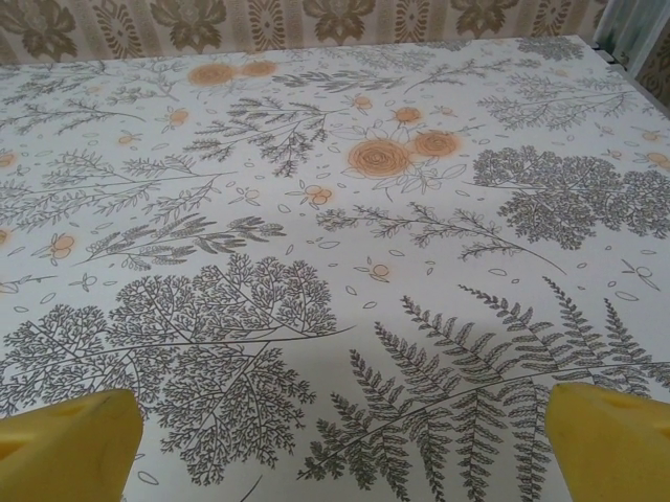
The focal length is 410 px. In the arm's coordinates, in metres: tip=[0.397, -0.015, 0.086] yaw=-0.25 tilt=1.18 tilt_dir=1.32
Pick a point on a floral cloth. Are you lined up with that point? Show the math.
Floral cloth: pixel (340, 258)
Going straight down, the gripper lands at: (347, 483)
Error right in the image: about 0.000 m
Error up in the image: about 0.104 m
Image right, in the arm's axes = (cos(yaw), sin(yaw)) = (cos(-0.25), sin(-0.25)) = (0.969, -0.247)
Image up, in the arm's axes = (-sin(yaw), cos(yaw)) = (0.247, 0.969)
Move = error right * image right + error up * image up = 0.000 * (0.969, -0.247) + 0.104 * (0.247, 0.969) = (0.026, 0.101) m
Target = tip + move = (0.397, -0.015) + (0.026, 0.101) = (0.423, 0.086) m
Distance to move = sqrt(0.026^2 + 0.101^2) = 0.104 m
Lined up (within 0.02 m)? 0.104 >= 0.02, so no
